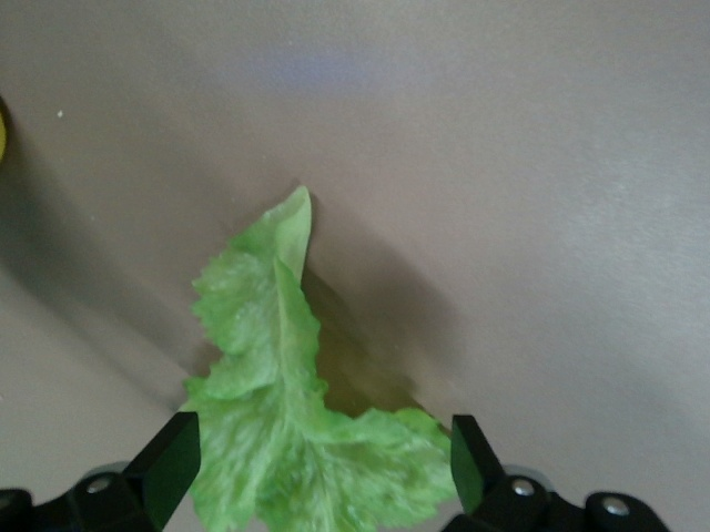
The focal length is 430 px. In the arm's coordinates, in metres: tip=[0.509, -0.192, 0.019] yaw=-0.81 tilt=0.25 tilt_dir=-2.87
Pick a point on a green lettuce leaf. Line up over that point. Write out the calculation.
Green lettuce leaf: at (290, 462)
Spot straight below the gripper: (329, 424)
Error right in the picture ~ -0.020 m
Error up in the picture ~ -0.029 m
Picture right, in the arm's axes = (cos(yaw), sin(yaw)) = (cos(-0.81), sin(-0.81)) = (0.689, -0.724)
Picture up, in the arm's axes = (-sin(yaw), cos(yaw)) = (0.724, 0.689)
Move = error right * picture right + error up * picture up = -0.020 * (0.689, -0.724) + (-0.029) * (0.724, 0.689) = (-0.035, -0.006) m
New position = tip + move = (0.509, -0.192) + (-0.035, -0.006) = (0.474, -0.198) m
Length of the move = sqrt((-0.035)**2 + (-0.006)**2) = 0.036 m
Lined up before the move (within 0.02 m)? 0.036 >= 0.02, so no
